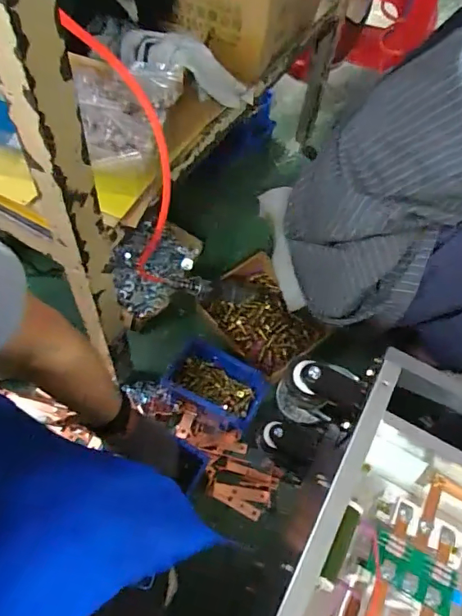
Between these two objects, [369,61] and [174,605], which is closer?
[174,605]

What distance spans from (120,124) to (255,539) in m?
0.61

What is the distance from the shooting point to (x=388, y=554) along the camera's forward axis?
0.46m

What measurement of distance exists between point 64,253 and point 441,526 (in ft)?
1.64

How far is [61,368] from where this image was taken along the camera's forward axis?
0.46 m

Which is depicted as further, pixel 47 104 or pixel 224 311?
pixel 224 311

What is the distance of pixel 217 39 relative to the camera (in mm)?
712

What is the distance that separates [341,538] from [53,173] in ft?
1.41

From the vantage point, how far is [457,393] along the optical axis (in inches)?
20.07

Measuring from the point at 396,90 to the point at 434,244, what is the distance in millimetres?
199

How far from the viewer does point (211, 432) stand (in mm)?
772

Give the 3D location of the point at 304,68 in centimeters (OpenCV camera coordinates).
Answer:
(21.4, -69.8, 135.0)

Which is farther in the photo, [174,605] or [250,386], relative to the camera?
[250,386]

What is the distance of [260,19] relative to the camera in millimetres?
665

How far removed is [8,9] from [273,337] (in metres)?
0.68

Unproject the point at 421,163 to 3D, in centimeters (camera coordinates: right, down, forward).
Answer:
(22.9, -17.4, 55.6)

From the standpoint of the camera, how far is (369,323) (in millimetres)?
824

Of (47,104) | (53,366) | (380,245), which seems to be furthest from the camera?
(380,245)

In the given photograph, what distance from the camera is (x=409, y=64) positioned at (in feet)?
1.92

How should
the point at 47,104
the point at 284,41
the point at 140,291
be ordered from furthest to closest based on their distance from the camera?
the point at 140,291 → the point at 284,41 → the point at 47,104

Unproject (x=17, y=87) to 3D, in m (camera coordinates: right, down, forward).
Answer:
(-0.157, -0.162, 0.340)

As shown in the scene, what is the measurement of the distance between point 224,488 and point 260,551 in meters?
0.10

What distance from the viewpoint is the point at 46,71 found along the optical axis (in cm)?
33.8
